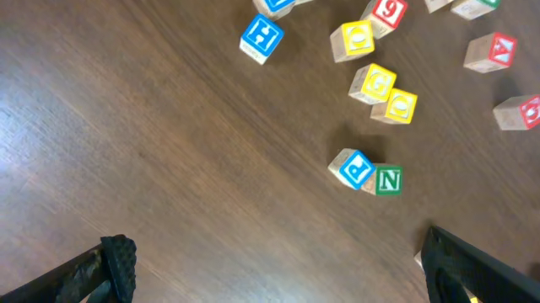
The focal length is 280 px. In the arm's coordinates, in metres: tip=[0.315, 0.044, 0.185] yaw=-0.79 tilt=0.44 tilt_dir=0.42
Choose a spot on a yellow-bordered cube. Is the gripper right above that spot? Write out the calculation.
Yellow-bordered cube: at (394, 112)
Spot straight below the gripper: (238, 175)
Gap right in the image ≈ 0.156 m
Gap up in the image ≈ 0.066 m
Image right, in the arm's axes = (cos(yaw), sin(yaw)) = (cos(-0.79), sin(-0.79)) = (0.704, -0.710)
Image up, in the arm's axes = (-sin(yaw), cos(yaw)) = (0.710, 0.704)
Move = gap right · image right + gap up · image up = 0.156 · (0.704, -0.710) + 0.066 · (0.710, 0.704) = (0.157, -0.064) m
New position = tip + move = (0.315, 0.044) + (0.157, -0.064) = (0.472, -0.020) m
Length of the move = √(0.157² + (-0.064)²) = 0.170 m
Lined up (within 0.02 m)? 0.170 ≥ 0.02, so no
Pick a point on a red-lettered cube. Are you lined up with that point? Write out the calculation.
Red-lettered cube: at (386, 20)
Spot straight below the gripper: (238, 175)
Gap right in the image ≈ 0.144 m
Gap up in the image ≈ 0.157 m
Image right, in the arm's axes = (cos(yaw), sin(yaw)) = (cos(-0.79), sin(-0.79)) = (0.704, -0.710)
Image up, in the arm's axes = (-sin(yaw), cos(yaw)) = (0.710, 0.704)
Move = gap right · image right + gap up · image up = 0.144 · (0.704, -0.710) + 0.157 · (0.710, 0.704) = (0.213, 0.008) m
New position = tip + move = (0.315, 0.044) + (0.213, 0.008) = (0.528, 0.052) m
Length of the move = √(0.213² + 0.008²) = 0.213 m
Lined up (within 0.02 m)? 0.213 ≥ 0.02, so no
